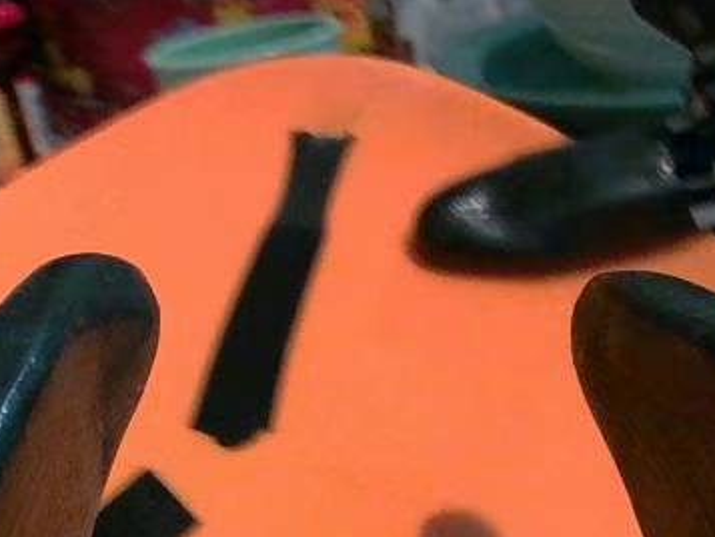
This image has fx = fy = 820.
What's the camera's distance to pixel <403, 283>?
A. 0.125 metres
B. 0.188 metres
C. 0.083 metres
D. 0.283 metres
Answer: B. 0.188 metres
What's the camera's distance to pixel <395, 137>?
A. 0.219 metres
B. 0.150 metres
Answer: A. 0.219 metres
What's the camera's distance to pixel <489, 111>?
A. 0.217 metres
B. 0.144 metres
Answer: A. 0.217 metres
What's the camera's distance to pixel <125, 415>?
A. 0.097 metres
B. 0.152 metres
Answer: A. 0.097 metres
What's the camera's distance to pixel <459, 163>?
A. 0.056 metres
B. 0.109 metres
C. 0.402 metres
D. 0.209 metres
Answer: D. 0.209 metres
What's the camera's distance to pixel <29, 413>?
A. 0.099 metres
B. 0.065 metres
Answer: B. 0.065 metres
